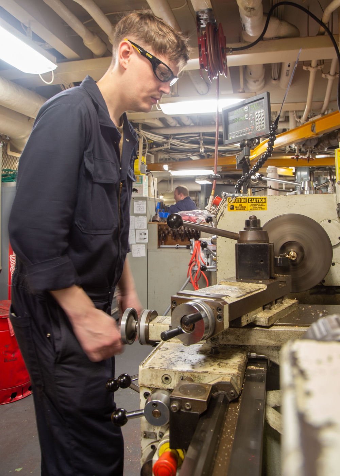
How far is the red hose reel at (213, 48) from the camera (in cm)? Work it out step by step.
Edge pixels: (208, 22), (211, 81)
True size ≈ 34.3 cm
Apparent size = √((211 - 208)² + (81 - 22)²) = 59 px
Focal length ≈ 310 px
Depth = focal length × true size / apparent size = 310 × 34.3 / 59 = 180.2 cm
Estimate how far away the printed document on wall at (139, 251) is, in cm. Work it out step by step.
Edge pixels: (131, 250), (145, 250)
True size ≈ 15.5 cm
Apparent size = 145 - 131 = 14 px
Depth = focal length × true size / apparent size = 310 × 15.5 / 14 = 343.2 cm
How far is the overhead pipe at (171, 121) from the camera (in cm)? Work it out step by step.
Edge pixels: (164, 118), (180, 125)
True size ≈ 22.4 cm
Apparent size = √((180 - 164)² + (125 - 118)²) = 17 px
Depth = focal length × true size / apparent size = 310 × 22.4 / 17 = 408.5 cm
